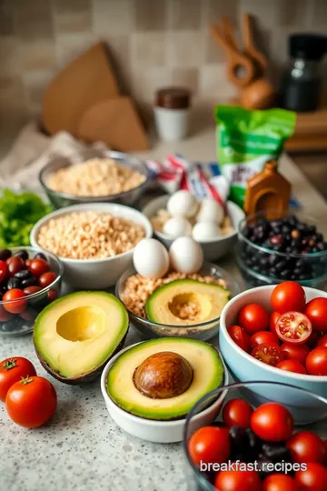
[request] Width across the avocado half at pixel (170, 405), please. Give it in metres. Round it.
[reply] 0.08 m
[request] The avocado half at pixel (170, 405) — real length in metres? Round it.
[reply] 0.11 m
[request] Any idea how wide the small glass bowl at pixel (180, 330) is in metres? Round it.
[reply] 0.12 m
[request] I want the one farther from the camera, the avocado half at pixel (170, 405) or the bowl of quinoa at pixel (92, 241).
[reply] the bowl of quinoa
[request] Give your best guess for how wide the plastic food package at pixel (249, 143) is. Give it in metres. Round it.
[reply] 0.14 m
